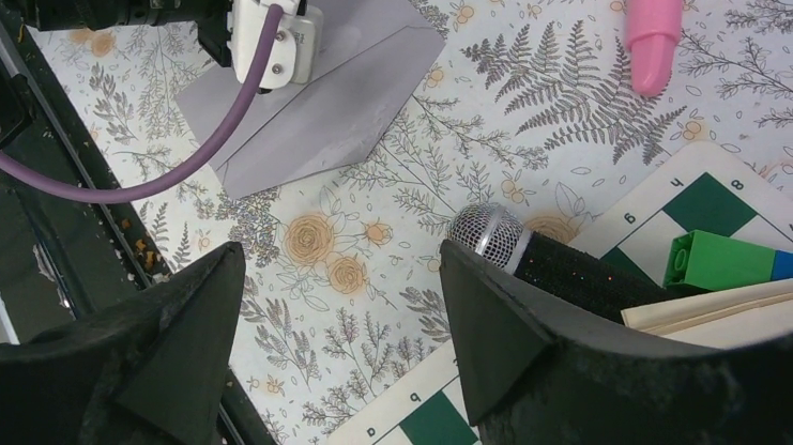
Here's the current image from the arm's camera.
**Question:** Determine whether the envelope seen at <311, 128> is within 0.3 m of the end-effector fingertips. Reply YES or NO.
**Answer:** YES

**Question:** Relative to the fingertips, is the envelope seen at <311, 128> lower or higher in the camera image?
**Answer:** higher

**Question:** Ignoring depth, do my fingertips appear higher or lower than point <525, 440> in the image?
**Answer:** higher

